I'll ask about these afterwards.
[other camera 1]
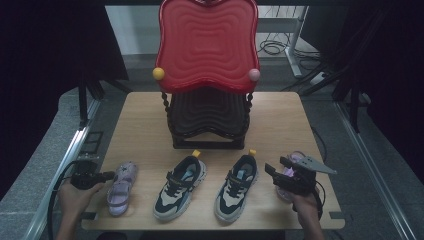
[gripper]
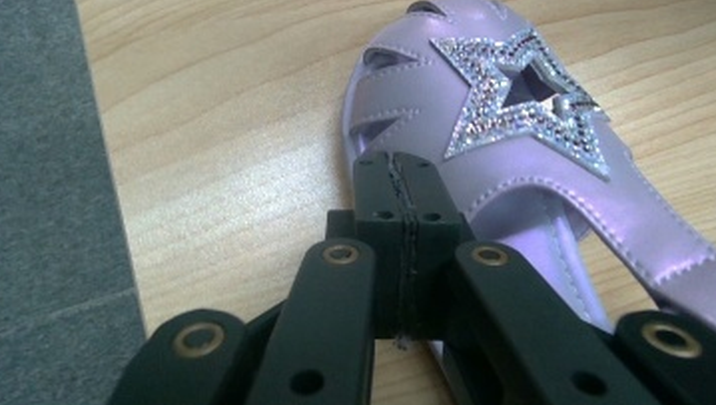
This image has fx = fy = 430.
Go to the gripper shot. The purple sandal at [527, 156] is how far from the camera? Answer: 99mm
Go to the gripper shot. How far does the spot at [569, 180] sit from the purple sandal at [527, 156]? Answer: 10mm
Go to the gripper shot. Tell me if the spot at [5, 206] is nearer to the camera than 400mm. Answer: no
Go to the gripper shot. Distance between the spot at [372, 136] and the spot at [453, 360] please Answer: 66mm
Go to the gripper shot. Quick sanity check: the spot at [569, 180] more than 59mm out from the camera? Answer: yes
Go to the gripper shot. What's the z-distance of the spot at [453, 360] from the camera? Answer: 80mm
